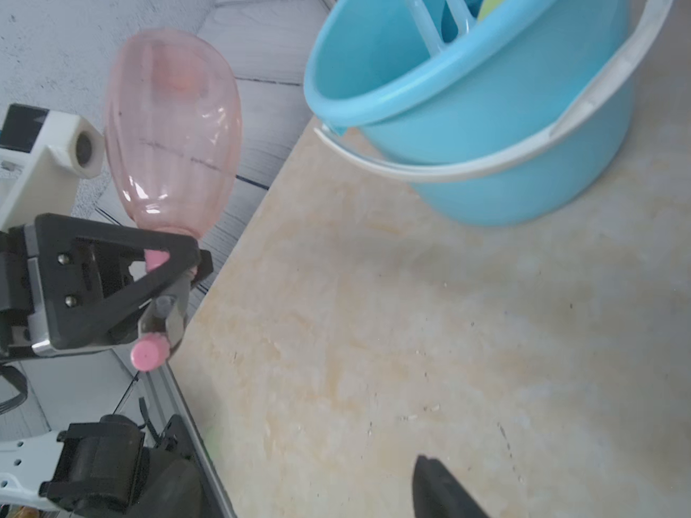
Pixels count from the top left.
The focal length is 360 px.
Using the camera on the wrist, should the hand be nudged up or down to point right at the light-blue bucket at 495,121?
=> Up.
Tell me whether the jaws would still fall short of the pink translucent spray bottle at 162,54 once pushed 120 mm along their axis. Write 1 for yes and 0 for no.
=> 1
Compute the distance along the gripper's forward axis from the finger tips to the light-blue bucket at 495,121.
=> About 149 mm.
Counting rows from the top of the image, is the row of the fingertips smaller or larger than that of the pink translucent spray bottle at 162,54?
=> The row number is larger for the fingertips.
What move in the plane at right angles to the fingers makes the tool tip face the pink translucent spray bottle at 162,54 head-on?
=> I'd say 83 mm to the left and 95 mm up.
